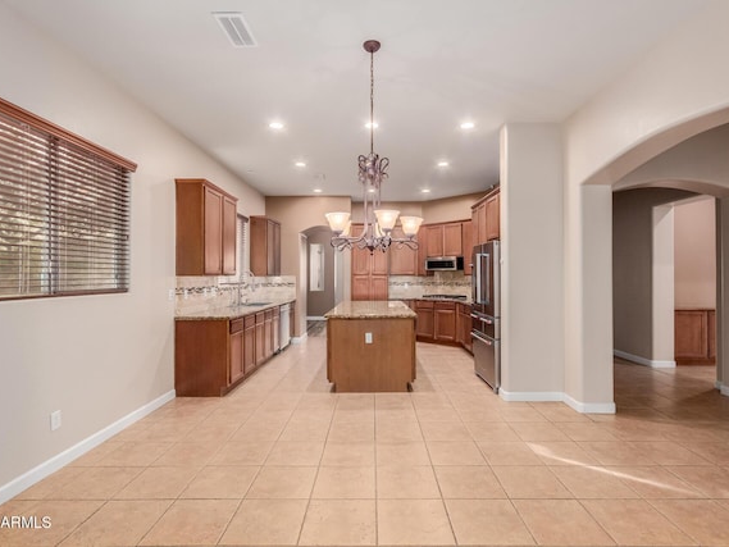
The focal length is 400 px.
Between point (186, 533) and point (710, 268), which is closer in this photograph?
point (186, 533)

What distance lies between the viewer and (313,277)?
1207cm

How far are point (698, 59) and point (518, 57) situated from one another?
3.64 feet

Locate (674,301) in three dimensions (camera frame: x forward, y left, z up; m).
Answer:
(5.87, -4.65, -0.42)

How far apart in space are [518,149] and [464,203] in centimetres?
376

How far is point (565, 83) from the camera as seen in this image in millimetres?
3393

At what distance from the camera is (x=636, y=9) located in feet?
8.01

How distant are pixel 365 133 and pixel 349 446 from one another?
3.31 metres

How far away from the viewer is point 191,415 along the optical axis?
3.88 meters

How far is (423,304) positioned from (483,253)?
3.37 m

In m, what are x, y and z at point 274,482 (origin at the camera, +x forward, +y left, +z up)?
(2.59, 0.59, -1.36)

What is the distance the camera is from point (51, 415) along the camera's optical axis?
2.77 m

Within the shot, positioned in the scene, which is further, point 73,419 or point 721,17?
point 73,419

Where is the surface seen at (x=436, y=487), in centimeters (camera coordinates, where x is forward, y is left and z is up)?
(250, -46, -136)

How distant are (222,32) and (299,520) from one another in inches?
122

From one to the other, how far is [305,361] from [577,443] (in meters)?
4.08

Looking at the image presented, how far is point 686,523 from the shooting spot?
6.95 ft

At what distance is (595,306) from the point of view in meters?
3.89

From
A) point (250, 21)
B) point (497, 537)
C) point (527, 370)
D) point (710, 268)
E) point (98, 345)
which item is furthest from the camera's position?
point (710, 268)

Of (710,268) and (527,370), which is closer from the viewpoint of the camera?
(527,370)

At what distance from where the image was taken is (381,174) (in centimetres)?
364

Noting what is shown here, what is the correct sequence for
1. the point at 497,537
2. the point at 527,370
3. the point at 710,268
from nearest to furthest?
the point at 497,537 < the point at 527,370 < the point at 710,268

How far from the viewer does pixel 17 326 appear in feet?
8.22
